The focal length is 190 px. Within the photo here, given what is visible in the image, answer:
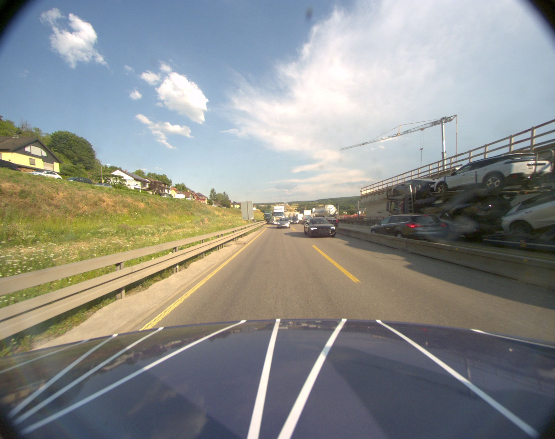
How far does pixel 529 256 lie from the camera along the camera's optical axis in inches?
263

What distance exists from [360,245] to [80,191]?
107 ft

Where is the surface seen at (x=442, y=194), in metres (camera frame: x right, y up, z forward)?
(8.79, 1.45, 10.43)

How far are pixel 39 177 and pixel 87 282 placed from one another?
32584 millimetres

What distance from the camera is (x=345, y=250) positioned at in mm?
9046

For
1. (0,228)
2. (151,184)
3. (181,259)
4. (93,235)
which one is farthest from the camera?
(151,184)

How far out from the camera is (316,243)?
12005mm

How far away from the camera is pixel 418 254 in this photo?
7.10m

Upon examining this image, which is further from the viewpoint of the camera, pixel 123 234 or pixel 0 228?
pixel 123 234

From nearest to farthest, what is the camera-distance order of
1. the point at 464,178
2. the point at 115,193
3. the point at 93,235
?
the point at 464,178, the point at 93,235, the point at 115,193

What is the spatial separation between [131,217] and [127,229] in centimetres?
1159

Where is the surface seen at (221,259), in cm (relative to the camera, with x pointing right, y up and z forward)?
(-227, -151, 781)

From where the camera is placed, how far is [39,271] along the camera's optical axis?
5501 mm

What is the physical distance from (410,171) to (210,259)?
24.8 meters

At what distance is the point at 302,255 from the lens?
8.40 m

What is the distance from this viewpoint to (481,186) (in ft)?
28.7

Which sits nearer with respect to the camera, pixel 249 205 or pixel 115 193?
pixel 249 205

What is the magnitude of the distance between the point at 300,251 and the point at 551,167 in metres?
9.88

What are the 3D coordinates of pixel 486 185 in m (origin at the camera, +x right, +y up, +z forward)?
(8.75, 1.54, 8.22)

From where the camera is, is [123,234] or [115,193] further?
[115,193]

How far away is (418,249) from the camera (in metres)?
7.00

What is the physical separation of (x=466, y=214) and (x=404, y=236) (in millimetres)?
3428

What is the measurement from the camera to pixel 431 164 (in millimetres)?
19655
